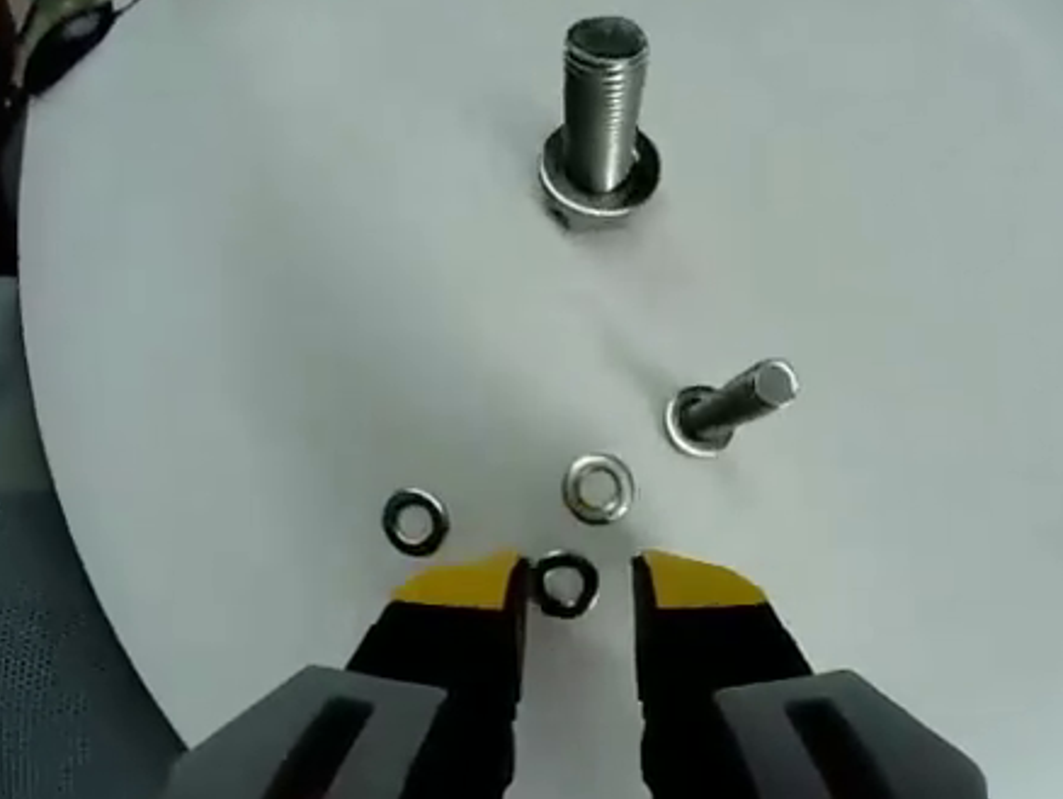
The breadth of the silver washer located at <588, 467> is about 20 millimetres.
